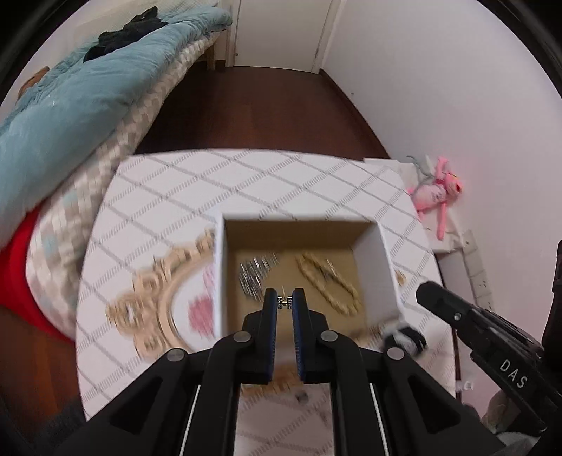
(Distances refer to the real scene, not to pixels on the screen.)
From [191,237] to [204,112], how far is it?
119.1 cm

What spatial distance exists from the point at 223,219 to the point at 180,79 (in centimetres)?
78.9

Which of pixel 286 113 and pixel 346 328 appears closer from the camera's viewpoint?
pixel 346 328

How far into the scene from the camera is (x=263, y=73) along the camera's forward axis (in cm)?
152.1

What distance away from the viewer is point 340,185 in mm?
346

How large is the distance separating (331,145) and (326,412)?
121.4 centimetres

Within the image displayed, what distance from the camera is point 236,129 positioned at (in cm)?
105.0

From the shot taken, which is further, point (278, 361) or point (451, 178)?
point (451, 178)

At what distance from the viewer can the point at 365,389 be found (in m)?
0.051

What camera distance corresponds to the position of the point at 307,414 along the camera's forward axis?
18.3 centimetres

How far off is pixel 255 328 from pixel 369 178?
0.367 meters

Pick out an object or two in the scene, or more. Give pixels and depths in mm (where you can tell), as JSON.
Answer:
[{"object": "blue quilt", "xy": [63, 102]}, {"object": "silver chain", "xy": [254, 275]}, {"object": "gold chain", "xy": [328, 282]}, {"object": "small earring", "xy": [285, 300]}, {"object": "open white cardboard box", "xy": [385, 261], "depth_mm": 216}]

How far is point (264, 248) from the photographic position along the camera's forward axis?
266mm

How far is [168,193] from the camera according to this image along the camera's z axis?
0.282m

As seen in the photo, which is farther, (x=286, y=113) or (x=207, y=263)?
(x=286, y=113)

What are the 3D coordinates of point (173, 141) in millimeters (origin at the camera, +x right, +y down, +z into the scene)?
(-572, -507, 941)

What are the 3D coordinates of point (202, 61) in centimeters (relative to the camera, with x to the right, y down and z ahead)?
(-75.4, -167.2, 141.5)

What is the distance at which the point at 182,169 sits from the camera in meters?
0.306
